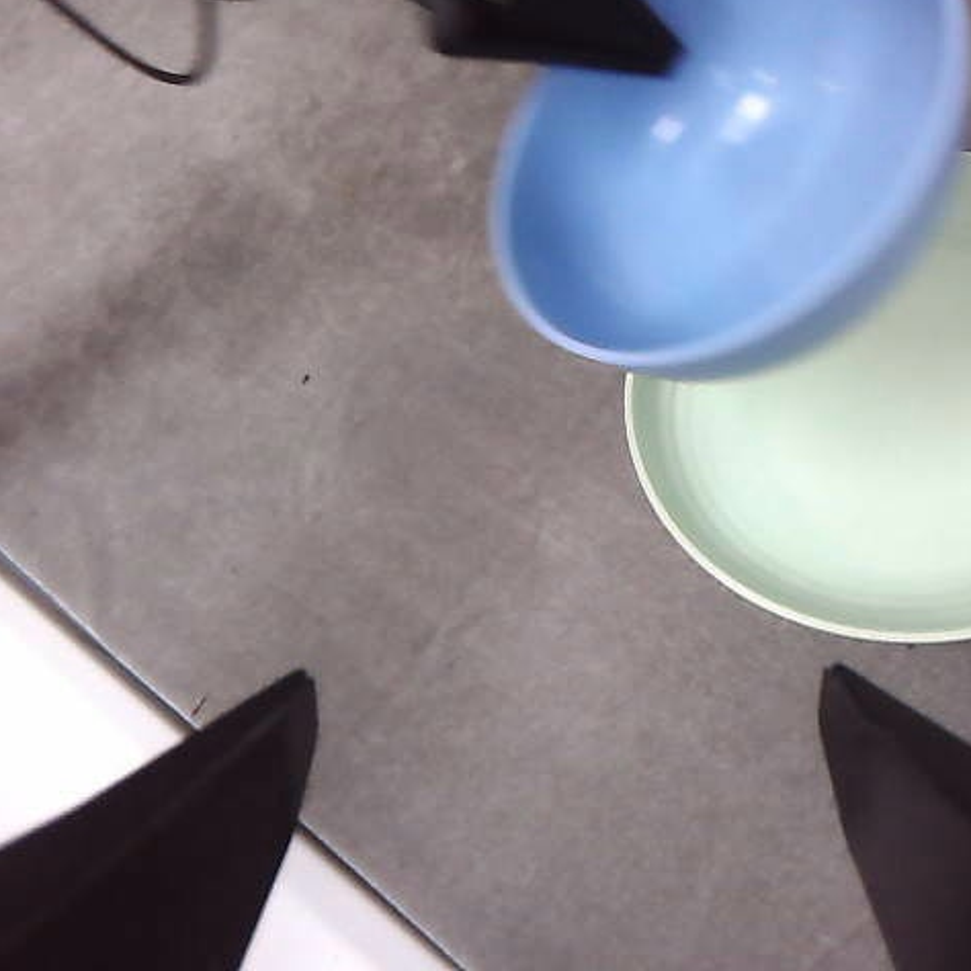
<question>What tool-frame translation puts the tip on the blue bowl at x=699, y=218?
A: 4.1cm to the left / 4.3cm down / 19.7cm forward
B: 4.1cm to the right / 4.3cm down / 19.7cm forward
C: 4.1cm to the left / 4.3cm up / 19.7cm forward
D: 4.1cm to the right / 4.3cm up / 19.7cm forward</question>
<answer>D</answer>
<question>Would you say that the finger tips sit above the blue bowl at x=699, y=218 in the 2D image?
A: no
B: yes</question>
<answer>A</answer>
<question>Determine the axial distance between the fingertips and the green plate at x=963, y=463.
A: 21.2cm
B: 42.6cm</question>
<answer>A</answer>
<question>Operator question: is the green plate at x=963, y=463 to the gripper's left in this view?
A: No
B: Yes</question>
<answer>A</answer>
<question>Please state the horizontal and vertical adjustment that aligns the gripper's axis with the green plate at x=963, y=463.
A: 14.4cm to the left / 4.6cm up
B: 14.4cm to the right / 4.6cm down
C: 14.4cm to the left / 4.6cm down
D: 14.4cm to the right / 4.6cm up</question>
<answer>B</answer>
